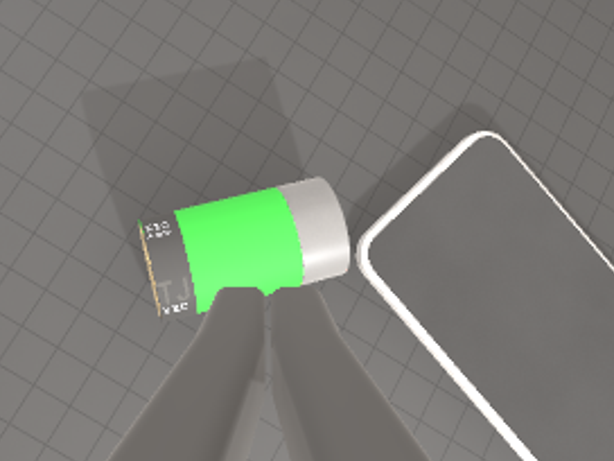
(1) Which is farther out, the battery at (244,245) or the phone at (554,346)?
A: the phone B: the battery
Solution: A
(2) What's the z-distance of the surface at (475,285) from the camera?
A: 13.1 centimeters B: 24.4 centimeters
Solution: B
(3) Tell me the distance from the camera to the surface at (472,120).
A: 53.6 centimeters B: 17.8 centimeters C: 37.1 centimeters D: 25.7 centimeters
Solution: D
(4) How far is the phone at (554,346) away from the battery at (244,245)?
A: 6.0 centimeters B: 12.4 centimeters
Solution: B
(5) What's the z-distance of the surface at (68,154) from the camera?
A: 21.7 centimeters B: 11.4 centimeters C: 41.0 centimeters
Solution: A
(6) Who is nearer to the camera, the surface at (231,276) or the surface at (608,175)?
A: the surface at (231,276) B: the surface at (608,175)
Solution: A
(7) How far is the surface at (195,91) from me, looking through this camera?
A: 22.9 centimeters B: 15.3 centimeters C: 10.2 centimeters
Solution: A
